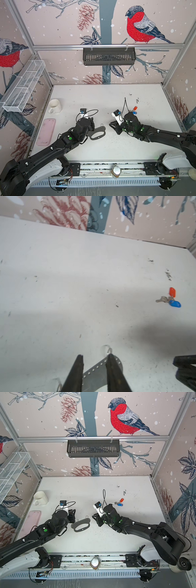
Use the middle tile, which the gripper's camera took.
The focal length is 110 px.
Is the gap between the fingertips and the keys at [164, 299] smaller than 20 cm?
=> no
